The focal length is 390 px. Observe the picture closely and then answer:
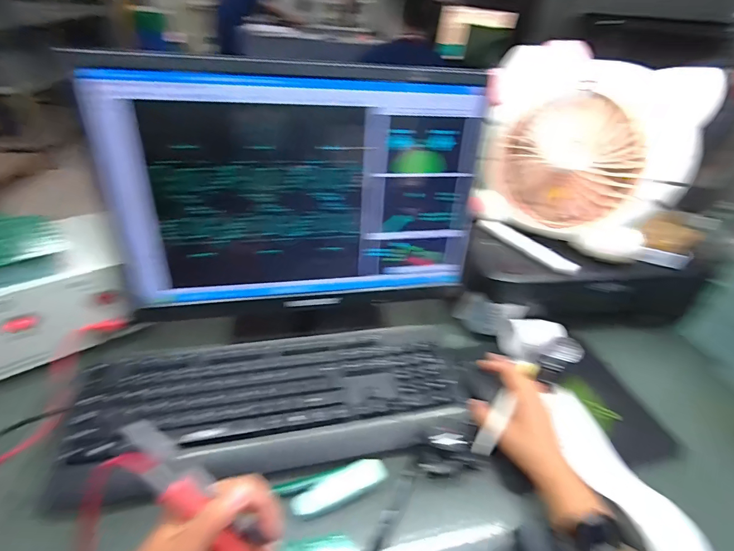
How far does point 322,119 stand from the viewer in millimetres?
968

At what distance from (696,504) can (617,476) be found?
0.196m

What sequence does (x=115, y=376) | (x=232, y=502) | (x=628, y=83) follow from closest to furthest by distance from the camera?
(x=232, y=502) → (x=115, y=376) → (x=628, y=83)

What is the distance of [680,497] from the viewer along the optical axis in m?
0.528

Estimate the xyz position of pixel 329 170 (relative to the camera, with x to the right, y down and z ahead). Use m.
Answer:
(-0.044, -0.124, 0.456)

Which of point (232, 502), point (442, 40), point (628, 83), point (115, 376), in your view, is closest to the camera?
point (232, 502)

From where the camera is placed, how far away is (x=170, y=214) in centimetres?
44.6

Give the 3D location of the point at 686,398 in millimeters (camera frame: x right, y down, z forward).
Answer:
(460, 177, 555)

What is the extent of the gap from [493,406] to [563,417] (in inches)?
4.81

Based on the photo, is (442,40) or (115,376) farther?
(442,40)

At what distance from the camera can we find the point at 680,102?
1.561 feet

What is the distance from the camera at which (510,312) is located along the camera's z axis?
1.825ft

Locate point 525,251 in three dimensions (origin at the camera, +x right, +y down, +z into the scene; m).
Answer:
(0.237, -0.035, 0.575)

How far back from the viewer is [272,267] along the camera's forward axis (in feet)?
1.668

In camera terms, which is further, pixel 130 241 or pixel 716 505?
pixel 716 505

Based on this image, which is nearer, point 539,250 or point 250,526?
point 250,526

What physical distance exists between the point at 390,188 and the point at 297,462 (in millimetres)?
329

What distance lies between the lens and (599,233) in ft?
1.833

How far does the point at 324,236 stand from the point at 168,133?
0.513m

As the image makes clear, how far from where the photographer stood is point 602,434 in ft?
1.558

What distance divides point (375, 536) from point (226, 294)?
32.0 cm

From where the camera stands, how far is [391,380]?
475 mm

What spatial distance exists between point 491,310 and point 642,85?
0.344m
